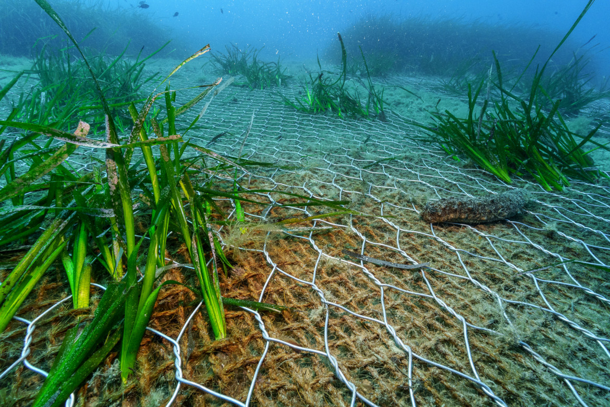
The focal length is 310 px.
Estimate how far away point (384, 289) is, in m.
0.445
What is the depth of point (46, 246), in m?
0.383
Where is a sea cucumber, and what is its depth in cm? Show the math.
Location: (476, 207)
Edges: (419, 213), (528, 200)
Span in pixels = √((528 − 419)² + (213 − 200)²) = 110 px
Actual span ≈ 20.0 cm
Depth = focal length × actual span / span in pixels = 310 × 20.0 / 110 = 56.4 cm
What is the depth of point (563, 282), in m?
0.459
